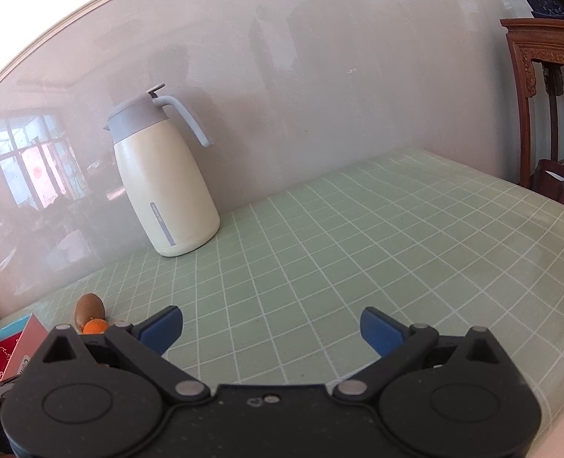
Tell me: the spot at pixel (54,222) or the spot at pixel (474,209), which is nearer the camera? the spot at pixel (474,209)
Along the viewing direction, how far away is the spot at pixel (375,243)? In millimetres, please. 299 millimeters
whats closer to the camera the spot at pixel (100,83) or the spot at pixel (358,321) the spot at pixel (358,321)
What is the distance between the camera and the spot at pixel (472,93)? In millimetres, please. 560 millimeters
